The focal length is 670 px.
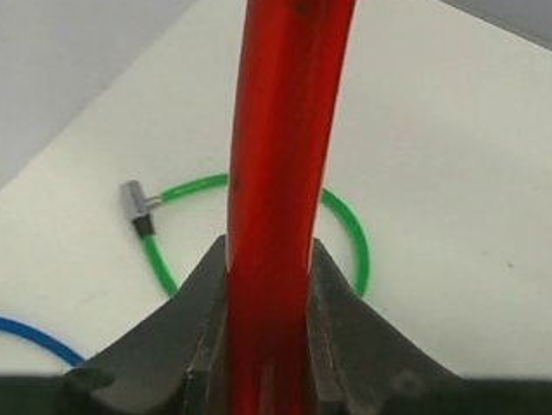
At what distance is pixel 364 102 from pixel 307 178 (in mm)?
664

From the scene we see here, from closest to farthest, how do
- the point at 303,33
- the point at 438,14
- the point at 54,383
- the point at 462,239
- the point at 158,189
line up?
the point at 54,383 → the point at 303,33 → the point at 462,239 → the point at 158,189 → the point at 438,14

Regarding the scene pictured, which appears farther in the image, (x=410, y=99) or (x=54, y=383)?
(x=410, y=99)

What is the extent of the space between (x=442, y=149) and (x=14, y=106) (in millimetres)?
441

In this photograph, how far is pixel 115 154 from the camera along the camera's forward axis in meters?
0.735

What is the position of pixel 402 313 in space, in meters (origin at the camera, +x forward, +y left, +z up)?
(0.625, -0.116, -0.097)

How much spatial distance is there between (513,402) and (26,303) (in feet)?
2.241

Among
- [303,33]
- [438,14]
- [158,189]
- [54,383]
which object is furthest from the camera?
[438,14]

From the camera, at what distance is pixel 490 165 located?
2.266 feet

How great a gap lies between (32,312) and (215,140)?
0.835ft

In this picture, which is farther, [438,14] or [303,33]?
[438,14]

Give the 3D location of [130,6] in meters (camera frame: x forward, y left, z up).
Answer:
(0.735, 0.162, 0.225)

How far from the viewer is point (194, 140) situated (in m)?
0.735

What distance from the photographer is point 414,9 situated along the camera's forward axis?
79.9cm

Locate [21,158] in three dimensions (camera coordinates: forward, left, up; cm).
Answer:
(72.6, 27.5, 5.4)

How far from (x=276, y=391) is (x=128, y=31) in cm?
70.4

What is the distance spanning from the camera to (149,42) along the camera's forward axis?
80.0cm

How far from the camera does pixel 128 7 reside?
732 millimetres

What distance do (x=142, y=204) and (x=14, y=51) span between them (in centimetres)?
19.2

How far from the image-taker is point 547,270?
632 mm

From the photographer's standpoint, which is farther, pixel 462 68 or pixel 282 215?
pixel 462 68

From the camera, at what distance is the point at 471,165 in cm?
69.2

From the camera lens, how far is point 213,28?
80.9cm
